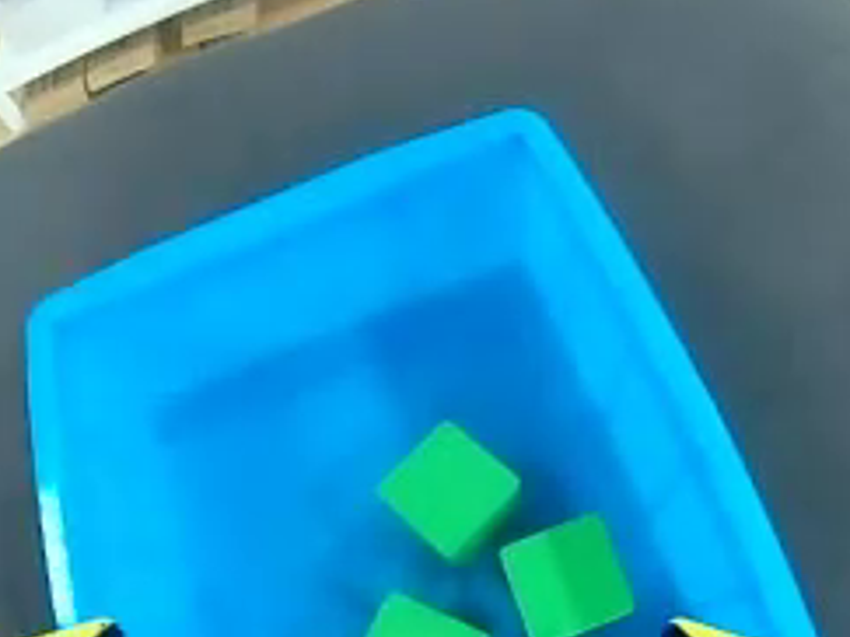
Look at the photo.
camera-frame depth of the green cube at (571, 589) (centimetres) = 18.7
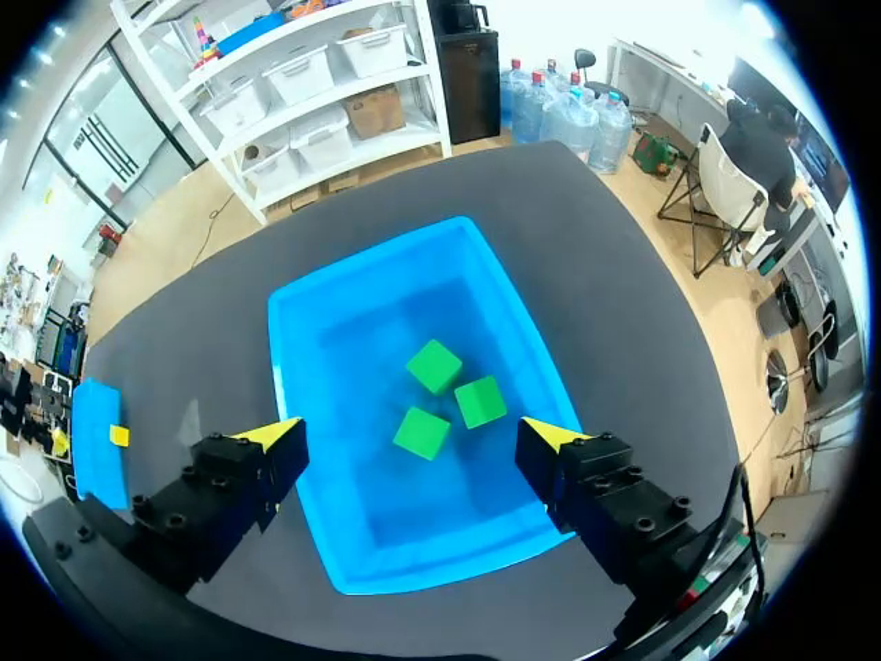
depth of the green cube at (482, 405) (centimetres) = 18.7
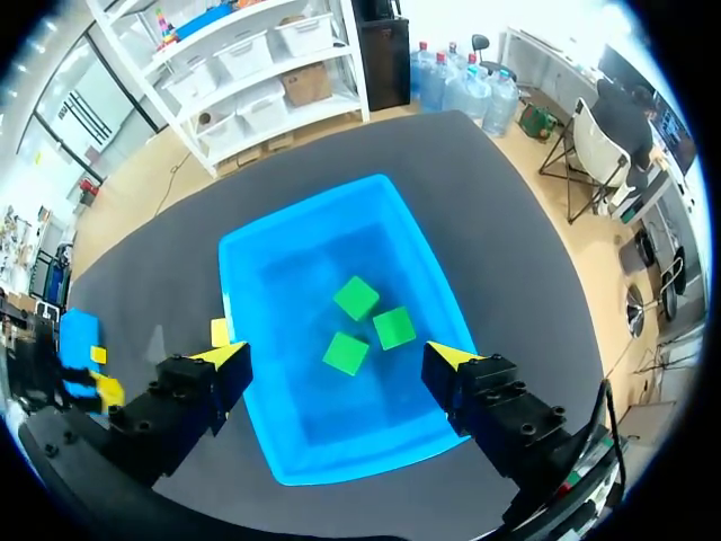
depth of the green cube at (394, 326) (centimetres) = 18.8
